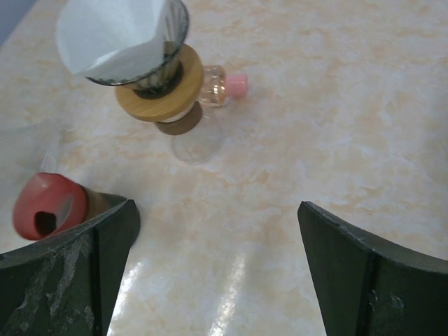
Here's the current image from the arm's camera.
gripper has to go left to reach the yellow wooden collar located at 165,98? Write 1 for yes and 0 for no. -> 1
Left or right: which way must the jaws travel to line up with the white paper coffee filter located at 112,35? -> My answer: left.
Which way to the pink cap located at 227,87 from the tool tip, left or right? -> Right, no doubt.
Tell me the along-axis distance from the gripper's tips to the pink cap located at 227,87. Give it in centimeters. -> It's 27.4 cm.
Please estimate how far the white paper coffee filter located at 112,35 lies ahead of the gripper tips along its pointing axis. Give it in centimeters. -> About 16.5 cm.
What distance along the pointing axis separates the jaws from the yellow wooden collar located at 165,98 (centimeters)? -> About 15.7 cm.
